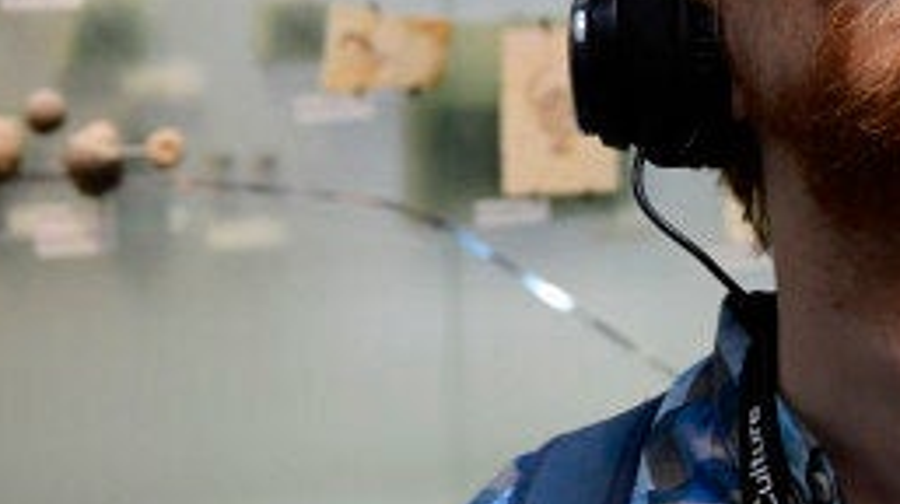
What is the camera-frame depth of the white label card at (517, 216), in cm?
249.4
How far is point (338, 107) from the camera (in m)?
2.44
